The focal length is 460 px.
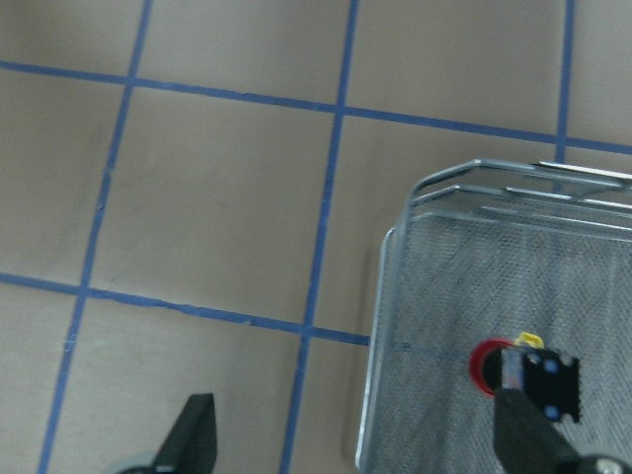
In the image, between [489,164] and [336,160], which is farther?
[336,160]

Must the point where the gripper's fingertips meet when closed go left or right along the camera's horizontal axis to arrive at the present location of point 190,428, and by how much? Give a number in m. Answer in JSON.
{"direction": "left", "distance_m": 0.046}

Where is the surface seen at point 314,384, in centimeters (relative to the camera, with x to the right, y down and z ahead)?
(-0.4, 14.7, 45.9)

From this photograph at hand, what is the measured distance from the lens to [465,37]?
1.664ft

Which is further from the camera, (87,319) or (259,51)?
(259,51)

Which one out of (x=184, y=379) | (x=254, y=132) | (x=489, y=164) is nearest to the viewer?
(x=489, y=164)

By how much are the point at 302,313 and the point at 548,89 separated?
0.36 metres

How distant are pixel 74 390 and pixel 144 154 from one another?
256mm

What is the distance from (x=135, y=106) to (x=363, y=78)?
10.04 inches

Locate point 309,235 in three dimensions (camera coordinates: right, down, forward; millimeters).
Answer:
(-9, -2, 482)

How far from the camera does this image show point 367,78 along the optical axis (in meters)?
0.51

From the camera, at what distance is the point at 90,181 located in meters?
0.50

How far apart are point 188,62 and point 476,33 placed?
1.059 feet

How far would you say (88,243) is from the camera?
490 millimetres

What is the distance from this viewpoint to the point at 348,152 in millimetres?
494

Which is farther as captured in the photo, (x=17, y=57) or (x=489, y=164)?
(x=17, y=57)

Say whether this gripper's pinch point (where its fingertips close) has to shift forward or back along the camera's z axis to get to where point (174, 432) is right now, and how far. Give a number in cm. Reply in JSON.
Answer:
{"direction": "back", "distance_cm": 3.9}

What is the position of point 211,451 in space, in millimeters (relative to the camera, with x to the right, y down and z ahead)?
(-33, 66, 141)

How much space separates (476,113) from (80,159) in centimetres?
43.4

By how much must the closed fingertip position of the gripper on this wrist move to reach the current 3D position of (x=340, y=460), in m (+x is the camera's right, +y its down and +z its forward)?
(0.010, 0.160, 0.286)

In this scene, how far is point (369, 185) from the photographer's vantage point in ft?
1.60

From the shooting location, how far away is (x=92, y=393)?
46.6 cm

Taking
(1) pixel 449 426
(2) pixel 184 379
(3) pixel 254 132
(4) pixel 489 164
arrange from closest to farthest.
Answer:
(4) pixel 489 164 < (1) pixel 449 426 < (2) pixel 184 379 < (3) pixel 254 132

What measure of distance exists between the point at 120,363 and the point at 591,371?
464 mm

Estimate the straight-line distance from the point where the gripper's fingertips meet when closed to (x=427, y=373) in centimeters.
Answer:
30.7

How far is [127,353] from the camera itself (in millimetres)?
471

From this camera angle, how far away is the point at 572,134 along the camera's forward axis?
48.6cm
